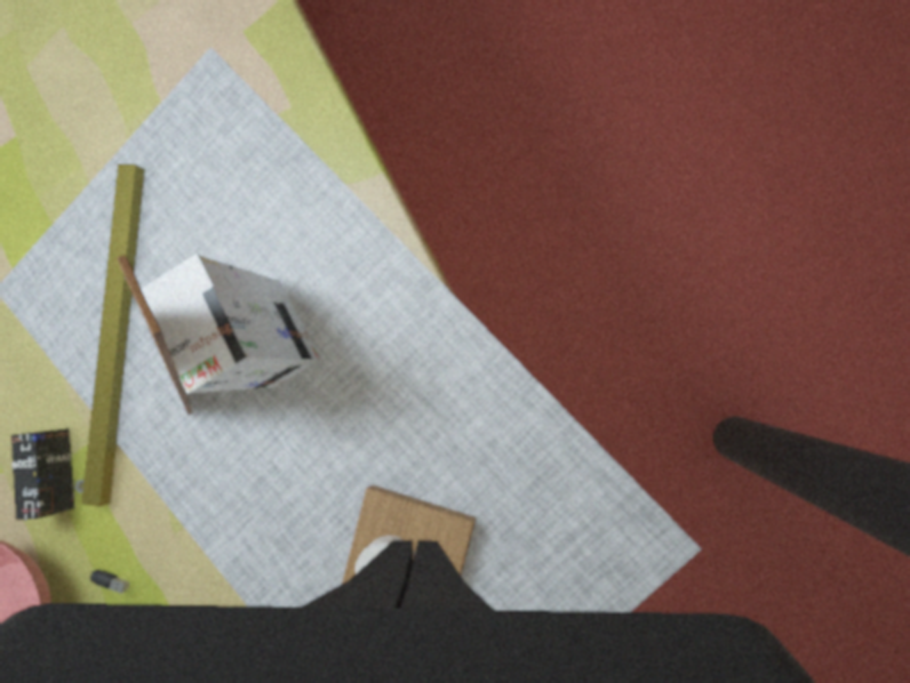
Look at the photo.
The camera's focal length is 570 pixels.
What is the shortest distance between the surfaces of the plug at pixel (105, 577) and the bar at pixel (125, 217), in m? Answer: 0.053m
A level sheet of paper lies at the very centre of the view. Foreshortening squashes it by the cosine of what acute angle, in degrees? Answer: 11 degrees
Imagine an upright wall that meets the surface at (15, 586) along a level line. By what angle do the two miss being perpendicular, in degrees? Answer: 0 degrees
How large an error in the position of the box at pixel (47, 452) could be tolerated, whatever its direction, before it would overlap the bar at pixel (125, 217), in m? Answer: 0.018m
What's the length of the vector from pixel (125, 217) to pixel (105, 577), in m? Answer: 0.290m
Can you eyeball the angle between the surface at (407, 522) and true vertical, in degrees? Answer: 90 degrees
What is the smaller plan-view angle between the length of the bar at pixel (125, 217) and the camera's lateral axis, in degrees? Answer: 85 degrees
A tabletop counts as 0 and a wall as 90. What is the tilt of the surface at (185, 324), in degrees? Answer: 0 degrees
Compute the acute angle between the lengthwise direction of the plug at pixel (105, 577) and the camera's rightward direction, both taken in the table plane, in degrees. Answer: 14 degrees
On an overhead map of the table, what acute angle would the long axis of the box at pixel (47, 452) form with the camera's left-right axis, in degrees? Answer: 84 degrees
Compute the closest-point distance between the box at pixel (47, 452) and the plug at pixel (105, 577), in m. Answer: 0.053m
